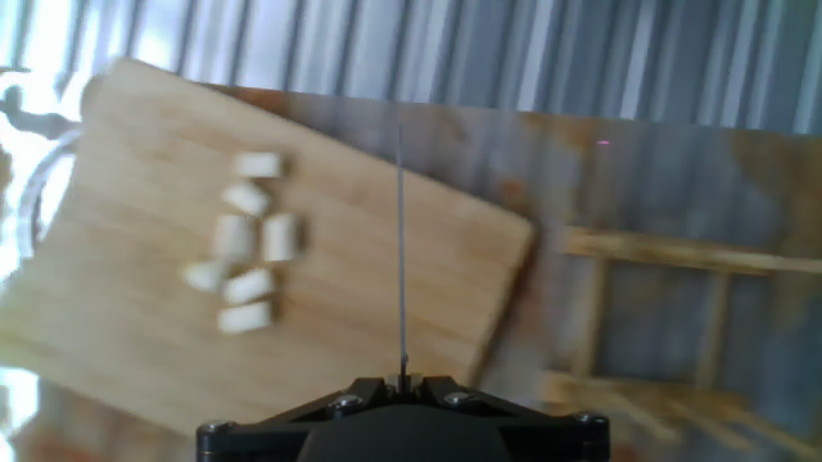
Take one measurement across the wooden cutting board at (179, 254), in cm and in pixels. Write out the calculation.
Physical size ≈ 25.8 cm
Endpoints: (61, 207), (397, 342)
Apparent size = √((397 - 61)² + (342 - 207)²) = 362 px
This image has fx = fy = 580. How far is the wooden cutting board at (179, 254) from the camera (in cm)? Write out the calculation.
Distance from the camera = focal length · physical size / apparent size = 580 · 25.8 / 362 = 41.3 cm
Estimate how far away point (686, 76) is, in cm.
45.1
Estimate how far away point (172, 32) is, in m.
0.434
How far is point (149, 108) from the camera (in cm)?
41.5
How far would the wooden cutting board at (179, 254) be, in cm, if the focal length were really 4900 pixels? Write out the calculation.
Distance from the camera = focal length · physical size / apparent size = 4900 · 25.8 / 362 = 349.2 cm
